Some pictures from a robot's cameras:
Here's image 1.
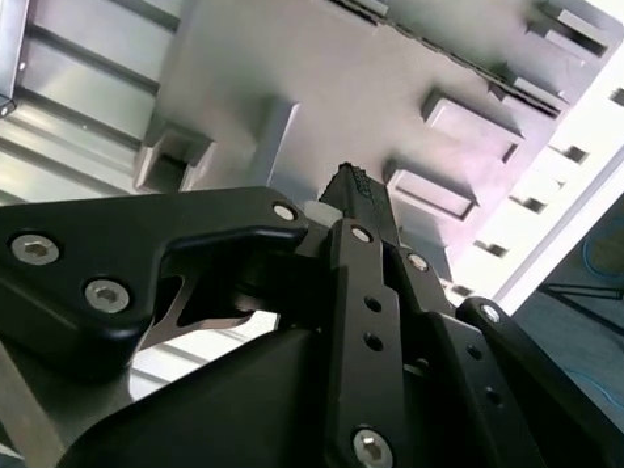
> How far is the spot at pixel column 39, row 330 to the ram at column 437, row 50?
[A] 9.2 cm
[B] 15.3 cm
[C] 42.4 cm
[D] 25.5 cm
[D] 25.5 cm
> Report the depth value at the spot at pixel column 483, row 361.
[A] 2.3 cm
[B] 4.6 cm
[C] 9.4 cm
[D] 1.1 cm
[C] 9.4 cm
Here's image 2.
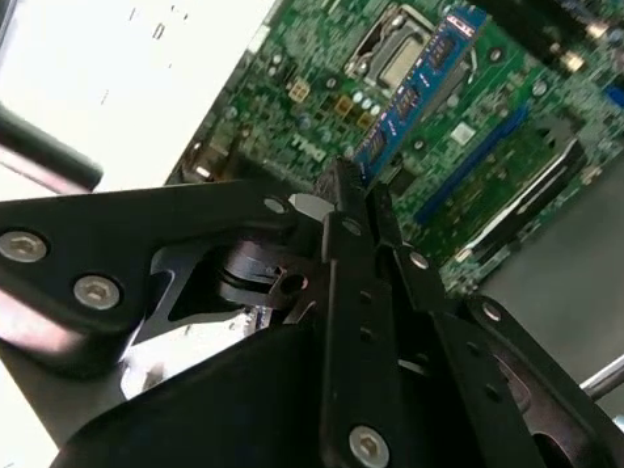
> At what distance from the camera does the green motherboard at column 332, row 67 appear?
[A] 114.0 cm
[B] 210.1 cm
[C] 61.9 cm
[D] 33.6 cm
[D] 33.6 cm
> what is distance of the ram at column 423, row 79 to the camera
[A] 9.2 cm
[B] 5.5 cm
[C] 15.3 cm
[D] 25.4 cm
[C] 15.3 cm
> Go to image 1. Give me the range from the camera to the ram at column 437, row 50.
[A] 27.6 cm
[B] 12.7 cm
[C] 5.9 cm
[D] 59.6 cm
[A] 27.6 cm
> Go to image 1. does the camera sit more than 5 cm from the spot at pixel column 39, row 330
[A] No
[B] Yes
[B] Yes
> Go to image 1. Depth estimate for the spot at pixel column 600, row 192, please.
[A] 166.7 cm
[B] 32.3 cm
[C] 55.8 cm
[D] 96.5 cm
[B] 32.3 cm
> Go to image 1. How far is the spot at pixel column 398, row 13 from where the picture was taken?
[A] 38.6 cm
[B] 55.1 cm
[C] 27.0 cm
[C] 27.0 cm
